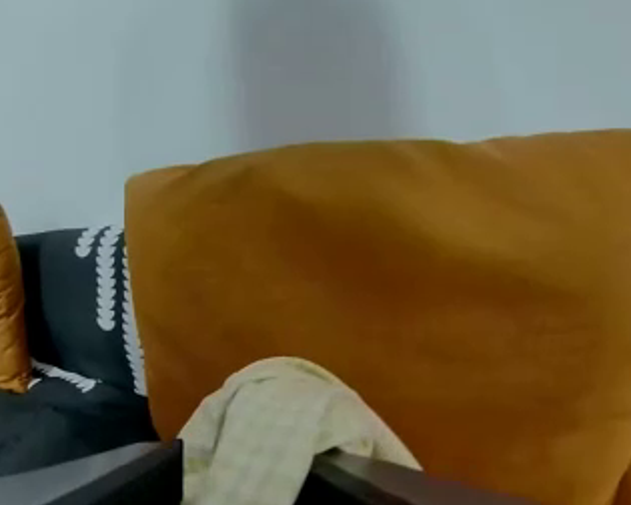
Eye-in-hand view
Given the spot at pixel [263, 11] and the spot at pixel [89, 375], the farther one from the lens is the spot at pixel [89, 375].
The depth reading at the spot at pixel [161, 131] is 37 centimeters.
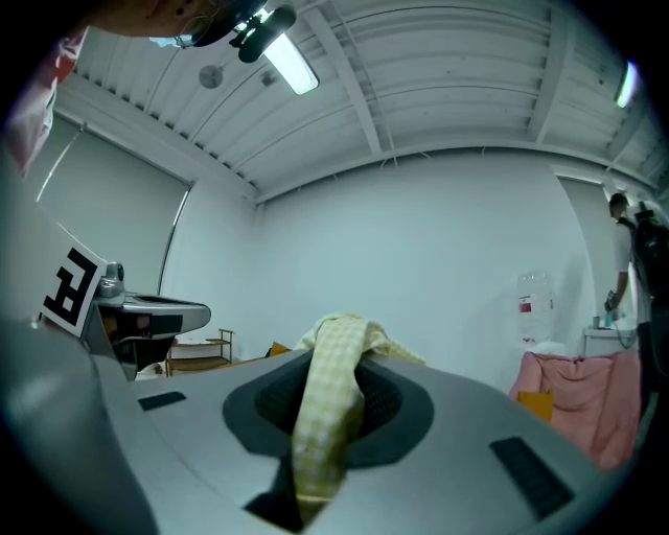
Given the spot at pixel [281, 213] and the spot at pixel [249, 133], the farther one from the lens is the spot at pixel [281, 213].
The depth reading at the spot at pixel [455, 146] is 108 centimeters.
